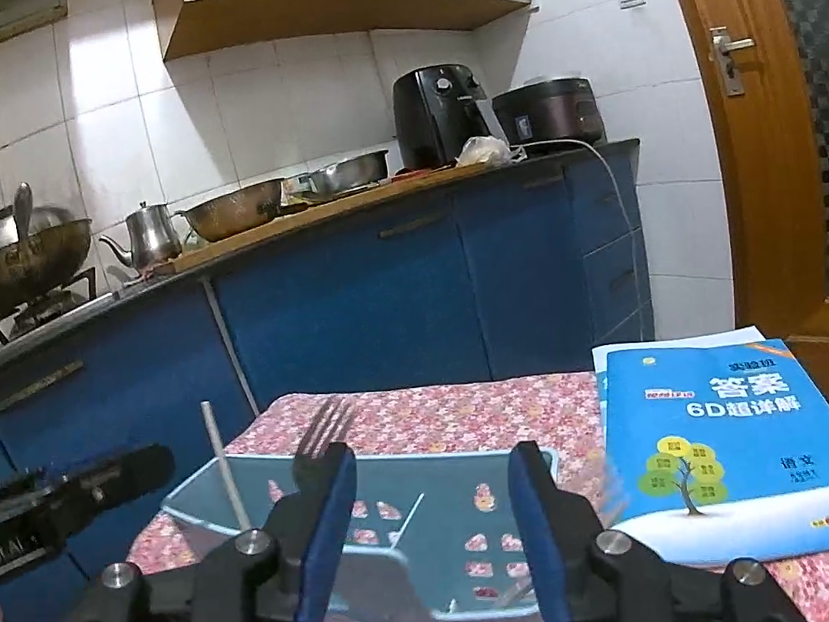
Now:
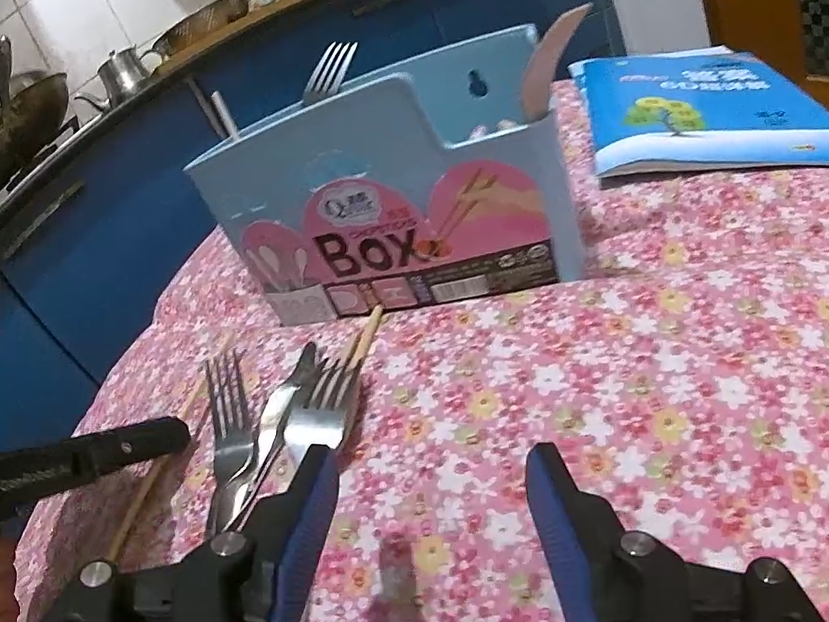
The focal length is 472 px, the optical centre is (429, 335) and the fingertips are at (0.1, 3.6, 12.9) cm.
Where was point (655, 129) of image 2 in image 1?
[672, 503]
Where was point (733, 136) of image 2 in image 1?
[752, 510]
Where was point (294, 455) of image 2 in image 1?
out of view
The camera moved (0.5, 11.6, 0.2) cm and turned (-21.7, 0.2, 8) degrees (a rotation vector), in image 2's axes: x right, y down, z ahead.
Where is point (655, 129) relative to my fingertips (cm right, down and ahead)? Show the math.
In image 1: (672, 503)
Lens distortion: too large to triangulate
Depth ~ 26.0 cm
Right of the camera ~ 14.7 cm
Down from the camera ~ -13.4 cm
Offset = (right, down, depth) - fingertips = (14.7, -13.4, 26.0) - (0.1, 3.6, 12.9) = (14.6, -17.0, 13.1) cm
Would the fingertips close on that exact spot? no
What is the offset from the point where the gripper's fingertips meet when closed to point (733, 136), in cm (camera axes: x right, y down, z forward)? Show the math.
In image 1: (752, 510)
Lens distortion: too large to triangulate
Depth ~ 23.1 cm
Right of the camera ~ 19.1 cm
Down from the camera ~ -12.5 cm
Offset = (right, down, depth) - fingertips = (19.1, -12.5, 23.1) - (0.1, 3.6, 12.9) = (19.0, -16.1, 10.2) cm
Would the fingertips close on that exact spot? no
